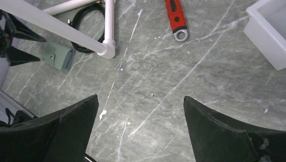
With respect to the gripper, is the white tub at (270,33) located on the left or on the right? Answer in a sentence. For alignment with the white tub at (270,33), the direction of travel is right.
Quick sanity check: is the red-handled wrench at (177,17) closer than 20 inches to the end effector tips? (Y/N) Y
Report the distance the white tub at (270,33) lies ahead of the fingertips along the gripper's heading. Give it in inches. Roughly is fine. Answer in a sentence. Depth-wise, along the approach, the white tub at (270,33) lies in front of the fingers by 5 inches.
